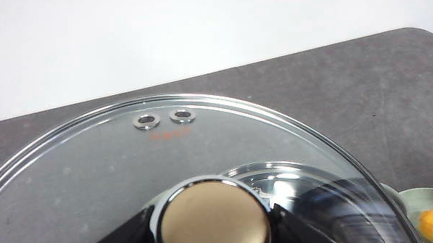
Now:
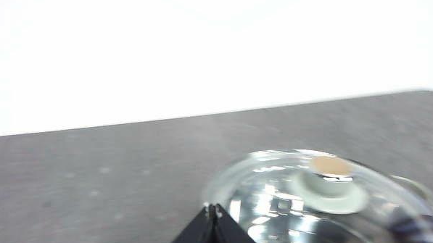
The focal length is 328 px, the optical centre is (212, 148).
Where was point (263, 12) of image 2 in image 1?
out of view
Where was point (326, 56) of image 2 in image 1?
[300, 1]
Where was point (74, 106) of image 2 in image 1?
[22, 93]
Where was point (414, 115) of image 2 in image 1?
[395, 63]
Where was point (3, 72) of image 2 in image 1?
out of view
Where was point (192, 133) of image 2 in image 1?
hidden
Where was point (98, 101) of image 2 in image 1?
[48, 85]
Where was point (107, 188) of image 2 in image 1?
[71, 193]
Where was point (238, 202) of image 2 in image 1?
hidden
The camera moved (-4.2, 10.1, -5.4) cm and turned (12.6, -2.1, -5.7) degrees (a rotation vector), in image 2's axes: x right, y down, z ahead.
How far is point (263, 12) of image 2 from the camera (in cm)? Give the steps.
In image 1: out of view, so can't triangulate
Depth by eye ≈ 77.5 cm
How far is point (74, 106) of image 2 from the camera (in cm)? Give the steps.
In image 1: (22, 93)
Lens distortion: small
Corrected for the turn = (22, 93) rotated by (-12.6, 2.1, 5.7) degrees = (44, 149)
Disparity in y = 149 - 106 = 43 px
Pixels from centre = 149 - 148 = 1 px
Depth = (focal length * move down - pixels from centre * move ahead) / disparity = (328 * 10.1 - 1 * (-5.4)) / 43 = (3312.8 - (-5.4)) / 43 = 3318.2 / 43 = 77.2 cm
